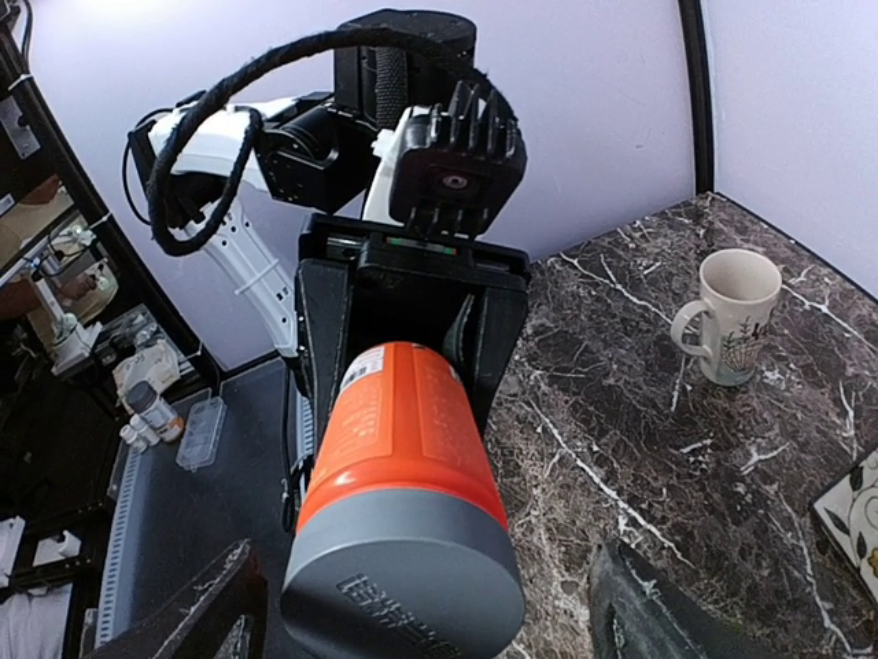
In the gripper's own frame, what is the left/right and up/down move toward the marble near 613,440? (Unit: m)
0.206 right, then 0.230 down

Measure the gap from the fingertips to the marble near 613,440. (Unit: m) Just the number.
0.447

